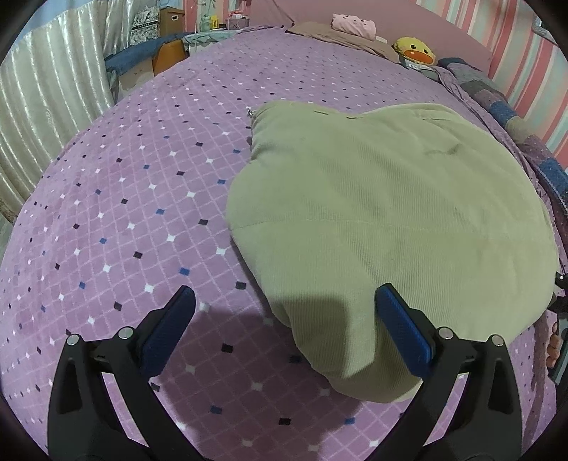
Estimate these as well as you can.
Which is nearer to the camera, would you say: the surface at (435, 310) or the surface at (397, 86)?

the surface at (435, 310)

For this image, determine the depth of the surface at (412, 357). No need to be exact. Say it as you would aloud.

seven centimetres

How far back from the lens is the surface at (158, 246)? No need to be exact. Say it as you would aloud.

eighteen centimetres

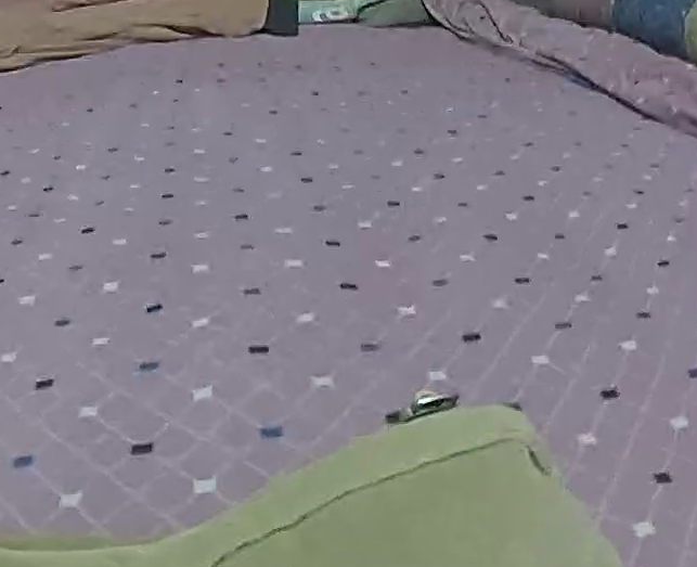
Which is nearer to the camera, would you say: the surface at (234, 250) or the surface at (34, 101)?

the surface at (234, 250)

For this image, determine the depth of the surface at (47, 481). No need to be exact. Say it as you would aloud.

twenty-one centimetres

How far back from the lens is the surface at (375, 293)? No need to be exact. Say it as you would aloud.

thirty-two centimetres

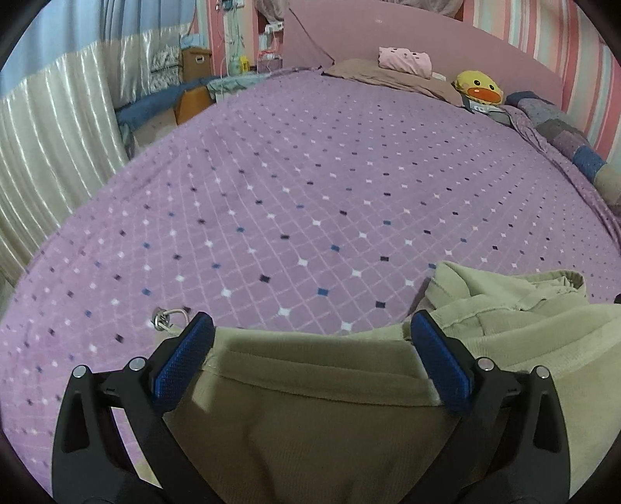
Which is nearer to the camera, would you say: the surface at (427, 100) or the surface at (359, 449)?

the surface at (359, 449)

For this image, determine the depth of the surface at (490, 235). No need to be exact. Say it as you would aloud.

twenty-five centimetres

How far back from the lens is the surface at (163, 94)? No need to be exact. Say it as you would aloud.

one hundred two centimetres

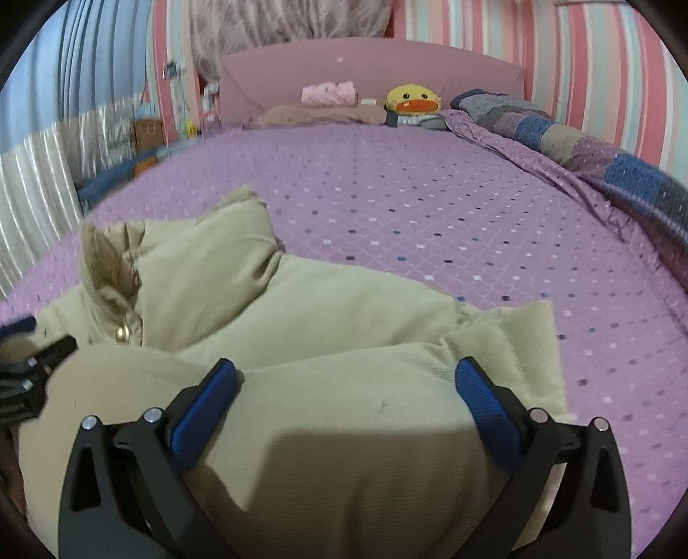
Which is nearer to the camera, would you say: the surface at (191, 401) or the surface at (556, 301)?

the surface at (191, 401)

For this image, determine the depth of the surface at (505, 305). No need to be exact. Say it as you would aloud.

twenty-two centimetres

How far back from the lens is the surface at (184, 324)? No need to be exact. Say it as you would aloud.

fifteen centimetres

